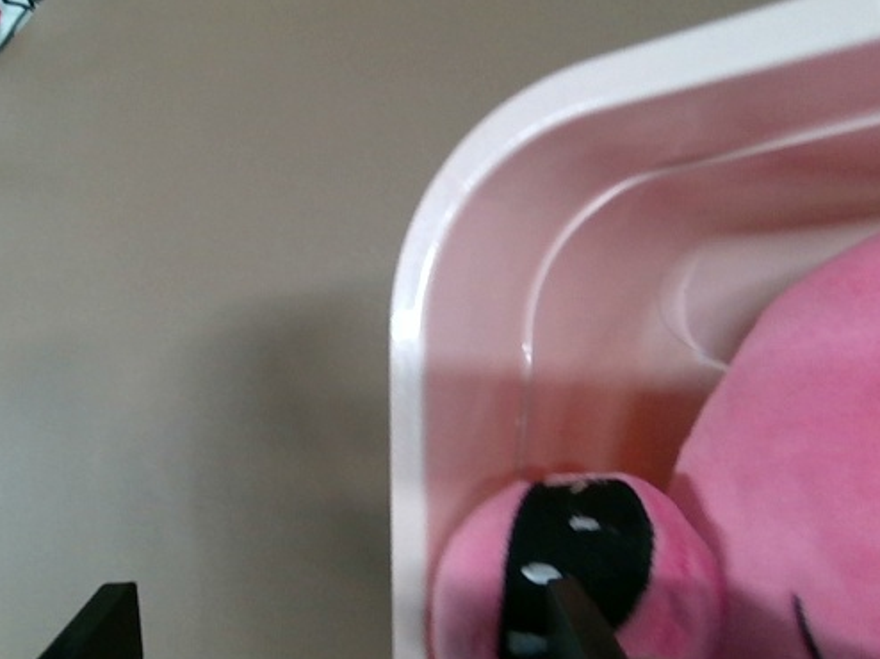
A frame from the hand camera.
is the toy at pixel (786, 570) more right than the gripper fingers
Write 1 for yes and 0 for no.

1

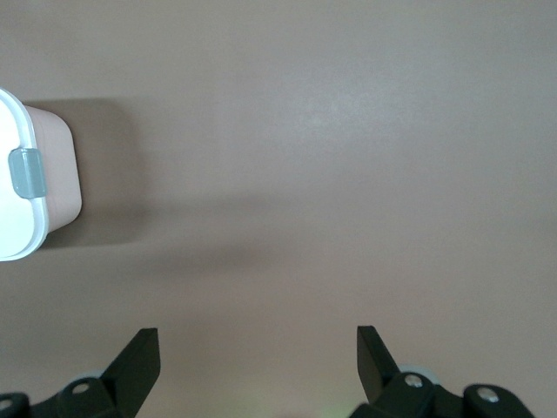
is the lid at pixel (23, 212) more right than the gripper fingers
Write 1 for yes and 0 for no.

0

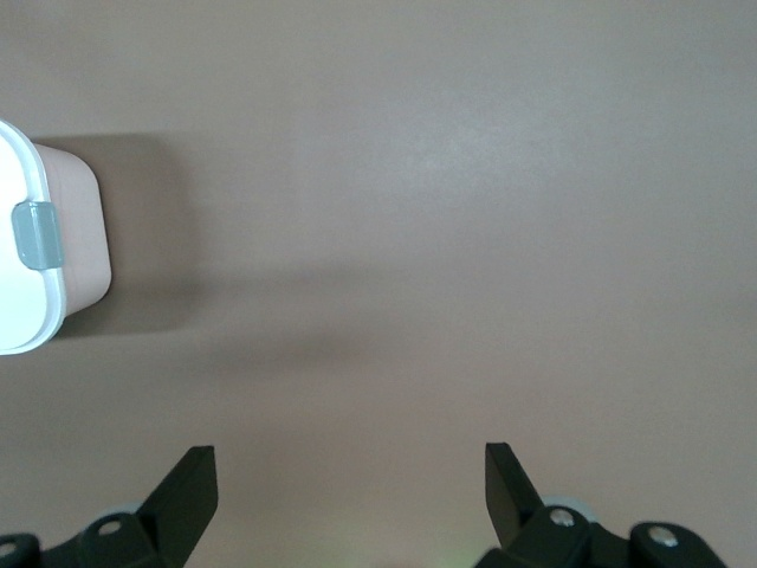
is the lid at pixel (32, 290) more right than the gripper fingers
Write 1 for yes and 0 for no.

0

